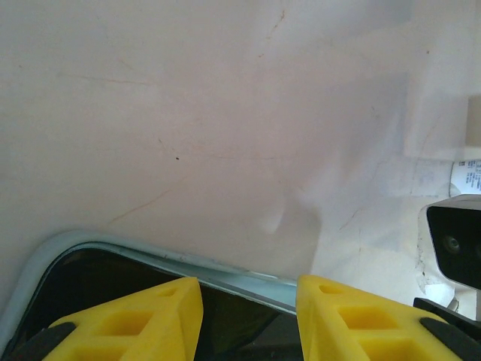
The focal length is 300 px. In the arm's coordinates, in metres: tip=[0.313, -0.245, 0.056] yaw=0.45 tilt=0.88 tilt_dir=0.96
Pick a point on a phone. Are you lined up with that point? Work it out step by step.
Phone: at (113, 274)
Going straight down, the gripper lands at: (176, 262)
Error right in the image: about -0.027 m
Error up in the image: about 0.003 m
Image right, in the arm's axes = (cos(yaw), sin(yaw)) = (cos(0.45), sin(0.45)) = (0.900, 0.435)
Image up, in the arm's axes = (-sin(yaw), cos(yaw)) = (-0.435, 0.900)
Move = error right * image right + error up * image up = -0.027 * (0.900, 0.435) + 0.003 * (-0.435, 0.900) = (-0.026, -0.009) m
Goal = tip + move = (0.313, -0.245) + (-0.026, -0.009) = (0.287, -0.254) m
Length of the move = sqrt((-0.026)^2 + (-0.009)^2) = 0.028 m
Lined up (within 0.02 m)? 0.028 >= 0.02, so no
